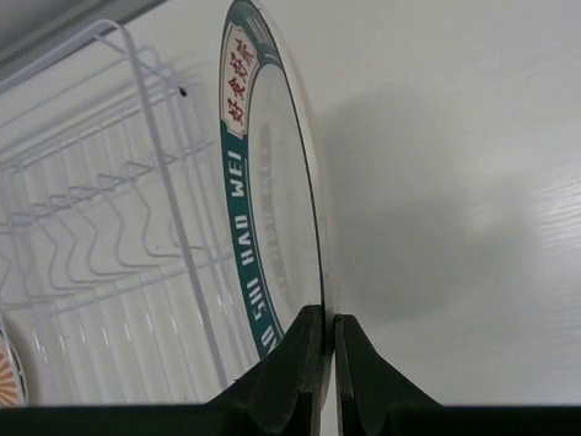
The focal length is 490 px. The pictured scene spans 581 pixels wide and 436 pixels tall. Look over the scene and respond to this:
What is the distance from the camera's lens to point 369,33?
1.355ft

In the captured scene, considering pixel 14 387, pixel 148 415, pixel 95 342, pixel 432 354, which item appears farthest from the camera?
pixel 14 387

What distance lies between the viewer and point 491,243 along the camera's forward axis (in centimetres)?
37.0

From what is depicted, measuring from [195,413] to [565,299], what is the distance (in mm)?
379

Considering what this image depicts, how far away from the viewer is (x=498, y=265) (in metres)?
0.367

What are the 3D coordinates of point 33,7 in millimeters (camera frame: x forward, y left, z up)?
(578, 284, 232)

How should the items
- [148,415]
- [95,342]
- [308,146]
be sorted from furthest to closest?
[95,342], [308,146], [148,415]

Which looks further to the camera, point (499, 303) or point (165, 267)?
point (165, 267)

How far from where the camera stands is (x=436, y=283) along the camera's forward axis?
1.272ft

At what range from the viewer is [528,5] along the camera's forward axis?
0.359 metres

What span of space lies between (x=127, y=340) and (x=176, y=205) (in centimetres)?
16.1

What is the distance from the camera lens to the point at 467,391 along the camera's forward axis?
1.236 ft

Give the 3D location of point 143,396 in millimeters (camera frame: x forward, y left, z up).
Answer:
(520, 157, -191)

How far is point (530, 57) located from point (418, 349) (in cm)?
24.7

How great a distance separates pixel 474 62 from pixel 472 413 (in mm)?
393

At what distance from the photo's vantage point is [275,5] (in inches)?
17.72

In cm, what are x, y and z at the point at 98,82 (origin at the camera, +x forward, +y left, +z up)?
(53.9, 20.1, 14.2)

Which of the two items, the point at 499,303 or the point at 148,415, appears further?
the point at 499,303

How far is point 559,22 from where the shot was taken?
0.350 m

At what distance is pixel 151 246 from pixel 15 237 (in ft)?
0.654

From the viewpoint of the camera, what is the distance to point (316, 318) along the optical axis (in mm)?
133

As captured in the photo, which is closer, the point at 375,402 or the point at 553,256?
the point at 375,402

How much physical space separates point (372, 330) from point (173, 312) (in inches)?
8.30
